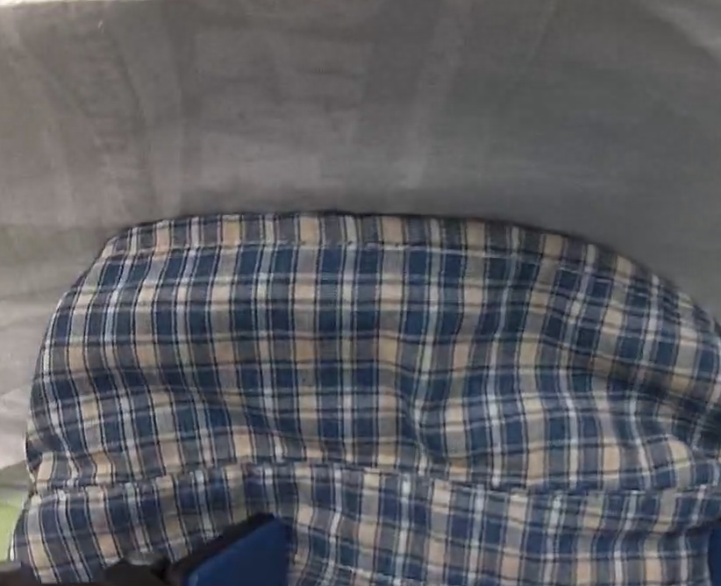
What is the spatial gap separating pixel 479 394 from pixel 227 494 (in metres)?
0.051

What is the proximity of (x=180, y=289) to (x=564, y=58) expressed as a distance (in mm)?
73

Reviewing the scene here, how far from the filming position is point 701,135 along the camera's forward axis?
0.083m

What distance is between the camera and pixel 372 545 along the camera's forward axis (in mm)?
116

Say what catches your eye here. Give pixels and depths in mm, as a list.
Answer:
- collar (404, 356): 111 mm

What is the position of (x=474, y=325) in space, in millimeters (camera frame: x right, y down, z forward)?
(19, 5, 110)

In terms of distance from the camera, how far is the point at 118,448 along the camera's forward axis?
0.123m

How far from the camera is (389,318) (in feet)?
0.356

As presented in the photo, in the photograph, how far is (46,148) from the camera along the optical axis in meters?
0.105

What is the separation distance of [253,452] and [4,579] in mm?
54

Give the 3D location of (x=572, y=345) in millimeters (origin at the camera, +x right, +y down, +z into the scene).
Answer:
(37, 9, 111)

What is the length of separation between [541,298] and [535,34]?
1.87 inches

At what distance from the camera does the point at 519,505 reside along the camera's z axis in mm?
114

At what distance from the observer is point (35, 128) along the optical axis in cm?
10.1

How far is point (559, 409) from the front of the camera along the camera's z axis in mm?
112
